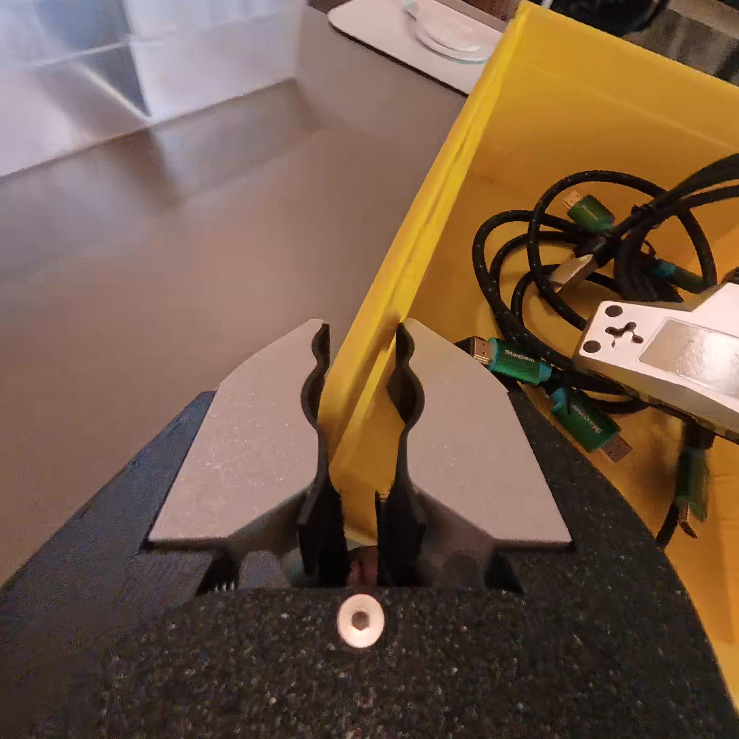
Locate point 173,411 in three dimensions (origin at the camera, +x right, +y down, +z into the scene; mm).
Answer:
(-87, 18, 176)

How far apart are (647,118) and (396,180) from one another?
0.529 feet

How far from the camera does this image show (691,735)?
0.05m

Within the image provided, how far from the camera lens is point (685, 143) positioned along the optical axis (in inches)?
9.50

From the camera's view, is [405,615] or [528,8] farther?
[528,8]

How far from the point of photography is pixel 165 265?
209 mm

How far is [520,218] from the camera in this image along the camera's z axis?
0.819ft

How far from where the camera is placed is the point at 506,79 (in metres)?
0.24

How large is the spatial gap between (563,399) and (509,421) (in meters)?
0.13

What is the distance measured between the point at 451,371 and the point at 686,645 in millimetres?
63

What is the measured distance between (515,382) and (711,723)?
0.17m

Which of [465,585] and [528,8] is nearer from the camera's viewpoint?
[465,585]

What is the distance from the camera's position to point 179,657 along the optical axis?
0.158 ft

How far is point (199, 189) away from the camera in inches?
9.41

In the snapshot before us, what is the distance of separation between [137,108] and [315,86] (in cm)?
14.6

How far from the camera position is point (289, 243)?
0.23 m

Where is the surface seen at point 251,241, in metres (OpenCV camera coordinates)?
(-0.070, -0.077, 0.228)

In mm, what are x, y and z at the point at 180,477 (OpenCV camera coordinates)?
(-35, 20, 74)

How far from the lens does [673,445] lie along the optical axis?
8.69 inches

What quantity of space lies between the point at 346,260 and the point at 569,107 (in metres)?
0.18
